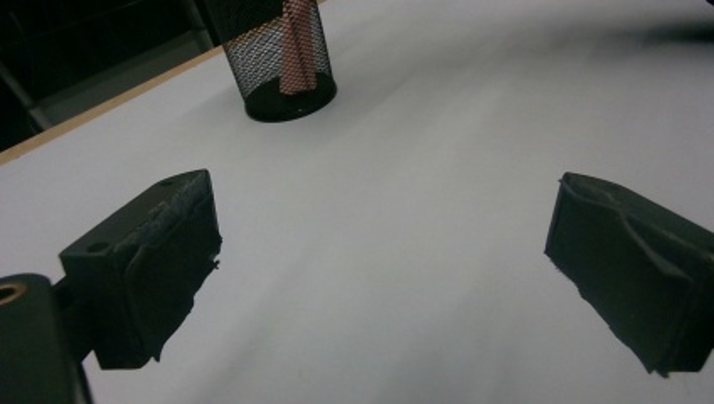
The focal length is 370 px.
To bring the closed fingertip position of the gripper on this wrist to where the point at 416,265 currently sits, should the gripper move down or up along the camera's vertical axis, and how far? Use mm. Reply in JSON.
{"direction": "down", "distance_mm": 34}

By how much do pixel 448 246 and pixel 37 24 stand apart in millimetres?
1784

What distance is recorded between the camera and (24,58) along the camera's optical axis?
1.29 meters

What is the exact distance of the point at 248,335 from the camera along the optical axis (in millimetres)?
159

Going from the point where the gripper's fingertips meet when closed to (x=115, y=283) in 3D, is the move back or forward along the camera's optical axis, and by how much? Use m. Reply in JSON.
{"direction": "back", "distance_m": 0.044}

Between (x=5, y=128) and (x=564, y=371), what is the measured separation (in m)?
1.77

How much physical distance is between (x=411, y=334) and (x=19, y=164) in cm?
38.0

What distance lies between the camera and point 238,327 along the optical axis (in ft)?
0.53

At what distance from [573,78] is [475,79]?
74mm

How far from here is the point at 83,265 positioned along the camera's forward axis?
0.203 ft

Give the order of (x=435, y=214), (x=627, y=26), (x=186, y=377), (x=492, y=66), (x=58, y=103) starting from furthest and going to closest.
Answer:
1. (x=58, y=103)
2. (x=627, y=26)
3. (x=492, y=66)
4. (x=435, y=214)
5. (x=186, y=377)

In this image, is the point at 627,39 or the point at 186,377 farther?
the point at 627,39

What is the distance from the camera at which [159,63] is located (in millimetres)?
1678

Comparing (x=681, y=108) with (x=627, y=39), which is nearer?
(x=681, y=108)

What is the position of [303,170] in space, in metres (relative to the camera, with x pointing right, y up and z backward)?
(-0.036, 0.021, -0.245)

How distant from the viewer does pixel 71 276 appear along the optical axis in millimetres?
63

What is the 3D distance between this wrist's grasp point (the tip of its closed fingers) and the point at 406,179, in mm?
118

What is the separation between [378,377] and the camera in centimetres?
13.6

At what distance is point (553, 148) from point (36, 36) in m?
1.78

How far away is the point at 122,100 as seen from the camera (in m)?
0.41

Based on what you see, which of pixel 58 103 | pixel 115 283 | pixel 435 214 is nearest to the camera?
pixel 115 283

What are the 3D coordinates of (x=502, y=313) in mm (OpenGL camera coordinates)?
(59, -45, -148)

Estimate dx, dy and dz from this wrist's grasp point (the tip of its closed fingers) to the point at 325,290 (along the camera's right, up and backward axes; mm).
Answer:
(-19, -46, -63)

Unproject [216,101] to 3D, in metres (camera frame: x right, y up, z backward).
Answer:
(-0.137, 0.098, -0.355)

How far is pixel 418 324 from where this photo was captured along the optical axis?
15.0 cm

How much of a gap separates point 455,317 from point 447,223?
55mm

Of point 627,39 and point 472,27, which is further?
point 472,27
